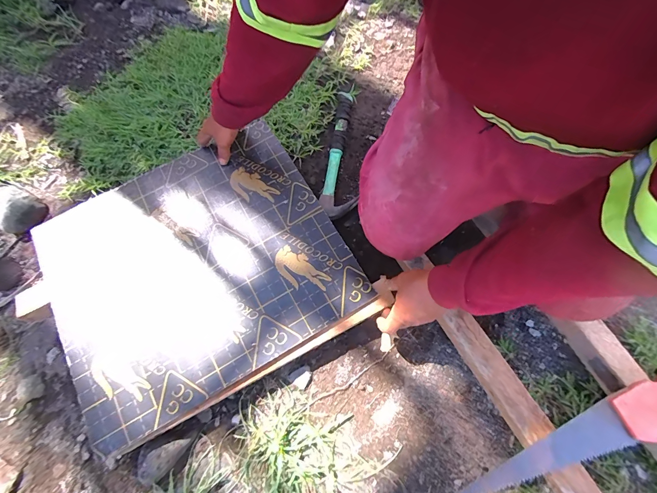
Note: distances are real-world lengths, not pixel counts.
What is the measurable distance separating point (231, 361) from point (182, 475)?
0.654ft

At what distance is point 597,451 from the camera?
42.8 centimetres

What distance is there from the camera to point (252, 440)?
51.5 centimetres

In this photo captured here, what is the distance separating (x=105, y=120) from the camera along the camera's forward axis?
29.25 inches

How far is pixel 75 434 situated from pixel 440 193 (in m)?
0.708

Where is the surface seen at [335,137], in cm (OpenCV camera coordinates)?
(1.5, -24.2, 69.5)

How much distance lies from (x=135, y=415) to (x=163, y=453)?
0.246 ft

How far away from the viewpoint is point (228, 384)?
49.6cm

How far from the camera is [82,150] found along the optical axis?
2.405ft

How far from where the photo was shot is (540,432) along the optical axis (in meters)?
0.446

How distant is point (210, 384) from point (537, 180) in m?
0.560

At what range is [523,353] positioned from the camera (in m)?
0.574

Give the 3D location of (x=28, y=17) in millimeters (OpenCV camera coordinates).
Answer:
(-1076, -820, 1126)

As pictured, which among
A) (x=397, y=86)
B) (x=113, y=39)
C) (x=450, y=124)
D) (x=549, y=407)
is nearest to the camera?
(x=450, y=124)

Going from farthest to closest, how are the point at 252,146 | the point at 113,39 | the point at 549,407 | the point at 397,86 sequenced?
the point at 113,39, the point at 397,86, the point at 252,146, the point at 549,407

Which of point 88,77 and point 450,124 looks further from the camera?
point 88,77

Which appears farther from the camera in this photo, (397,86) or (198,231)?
(397,86)

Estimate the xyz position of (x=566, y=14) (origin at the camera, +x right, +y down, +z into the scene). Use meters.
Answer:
(0.140, -0.136, 0.185)

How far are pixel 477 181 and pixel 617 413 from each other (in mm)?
384

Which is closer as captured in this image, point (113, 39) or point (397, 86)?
point (397, 86)

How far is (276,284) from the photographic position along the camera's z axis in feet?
1.807

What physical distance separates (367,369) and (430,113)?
425 mm

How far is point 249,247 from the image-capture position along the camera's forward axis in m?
0.573
